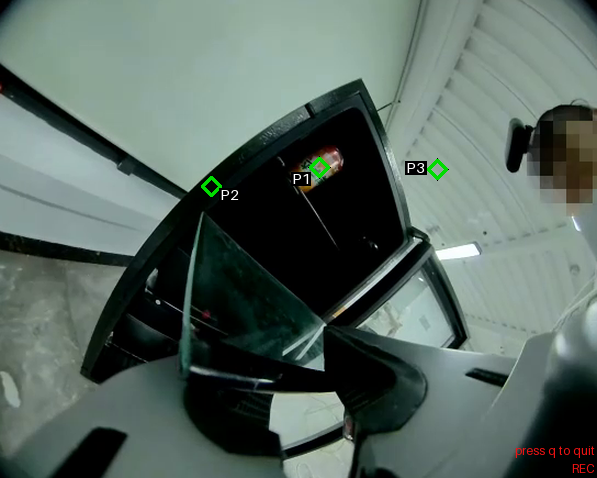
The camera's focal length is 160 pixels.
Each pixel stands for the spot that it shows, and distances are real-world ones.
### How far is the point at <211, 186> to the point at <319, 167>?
18.8 cm

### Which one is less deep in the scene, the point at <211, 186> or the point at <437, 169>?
the point at <211, 186>

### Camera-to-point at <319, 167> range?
29.0 cm

